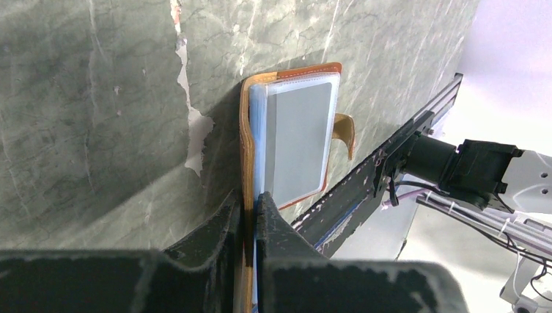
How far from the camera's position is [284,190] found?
0.751 feet

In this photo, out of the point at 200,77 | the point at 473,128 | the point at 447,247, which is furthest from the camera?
the point at 447,247

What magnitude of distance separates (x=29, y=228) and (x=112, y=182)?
0.033 meters

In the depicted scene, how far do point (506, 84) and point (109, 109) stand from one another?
0.725 meters

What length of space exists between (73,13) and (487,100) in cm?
74.7

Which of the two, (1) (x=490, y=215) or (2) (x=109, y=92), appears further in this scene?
(1) (x=490, y=215)

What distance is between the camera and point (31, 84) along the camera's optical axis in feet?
0.322

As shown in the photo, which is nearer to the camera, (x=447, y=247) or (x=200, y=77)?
(x=200, y=77)

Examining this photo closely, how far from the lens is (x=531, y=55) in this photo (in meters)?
0.578

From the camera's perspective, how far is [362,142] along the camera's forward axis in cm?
35.4

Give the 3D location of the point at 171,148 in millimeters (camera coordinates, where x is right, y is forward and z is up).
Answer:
(-51, 151, 4)

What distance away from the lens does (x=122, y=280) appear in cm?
3.2

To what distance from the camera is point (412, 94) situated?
1.431 ft

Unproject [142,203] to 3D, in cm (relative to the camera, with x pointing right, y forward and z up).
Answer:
(-6.4, 15.0, -2.2)

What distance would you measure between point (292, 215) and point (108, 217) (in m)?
0.174

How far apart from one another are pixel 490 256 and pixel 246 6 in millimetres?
1068

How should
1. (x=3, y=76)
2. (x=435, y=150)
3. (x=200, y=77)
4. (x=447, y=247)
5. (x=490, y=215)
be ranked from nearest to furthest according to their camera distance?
1. (x=3, y=76)
2. (x=200, y=77)
3. (x=435, y=150)
4. (x=490, y=215)
5. (x=447, y=247)

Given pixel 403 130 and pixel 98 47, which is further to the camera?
pixel 403 130

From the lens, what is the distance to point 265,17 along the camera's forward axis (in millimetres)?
168

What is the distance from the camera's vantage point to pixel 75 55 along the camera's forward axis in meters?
0.105

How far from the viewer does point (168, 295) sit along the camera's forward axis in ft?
0.129

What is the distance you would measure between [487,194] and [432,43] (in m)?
0.204

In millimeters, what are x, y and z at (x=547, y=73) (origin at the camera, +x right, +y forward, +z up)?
(482, 573, 148)
